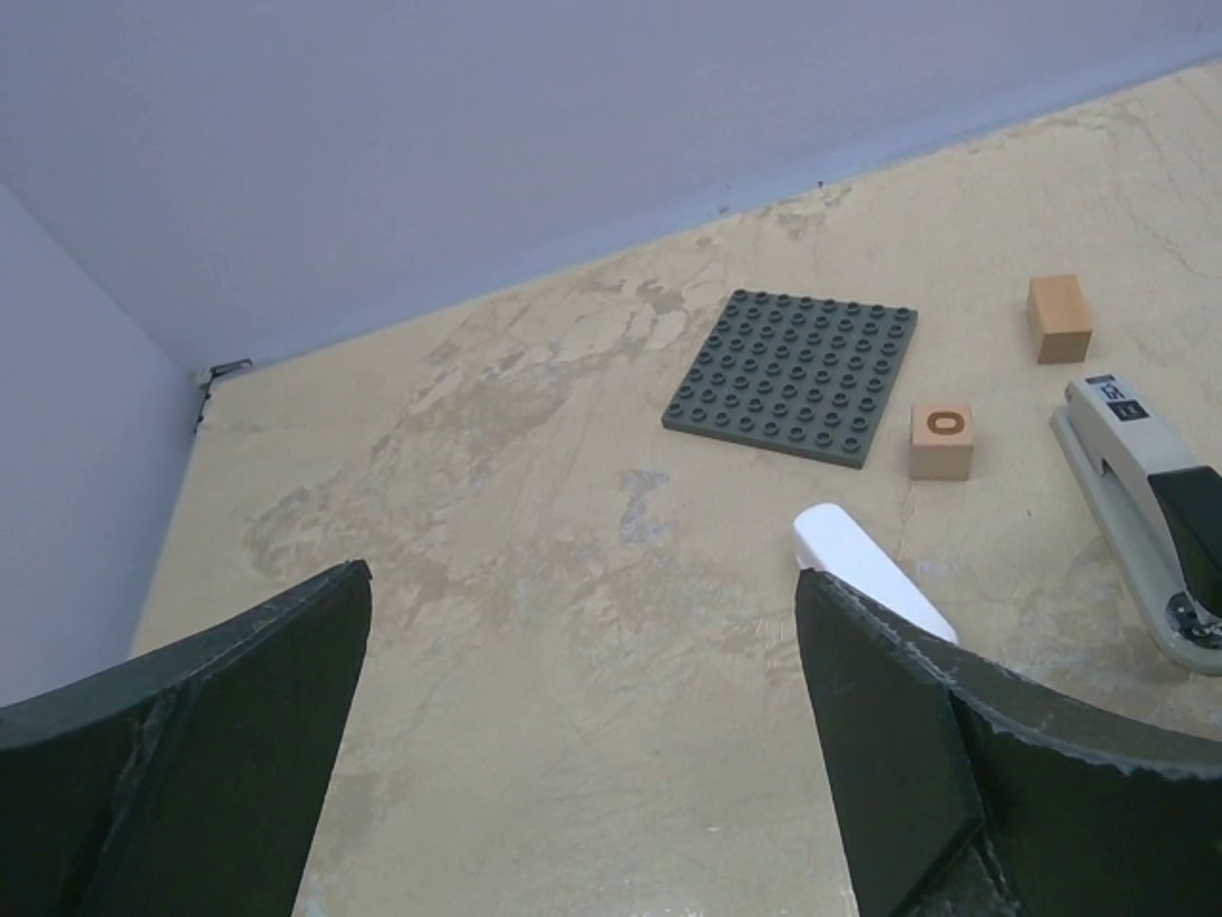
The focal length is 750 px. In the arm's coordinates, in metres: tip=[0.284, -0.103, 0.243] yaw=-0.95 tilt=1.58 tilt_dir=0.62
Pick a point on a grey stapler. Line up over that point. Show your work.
Grey stapler: pixel (1156, 501)
Spot straight below the gripper: (747, 872)
Offset right in the image ≈ 0.198 m
Offset up in the image ≈ 0.118 m
Image right, in the arm's axes = (cos(yaw), sin(yaw)) = (cos(-0.95), sin(-0.95)) = (0.582, -0.813)
Image up, in the arm's axes = (-sin(yaw), cos(yaw)) = (0.813, 0.582)
Move = offset right × image right + offset up × image up = 0.198 × (0.582, -0.813) + 0.118 × (0.813, 0.582) = (0.211, -0.092) m
New position = tip + move = (0.284, -0.103) + (0.211, -0.092) = (0.495, -0.195) m
Distance to move = √(0.211² + (-0.092)²) = 0.230 m
Lined up before moving (within 0.02 m)? 0.230 ≥ 0.02, so no
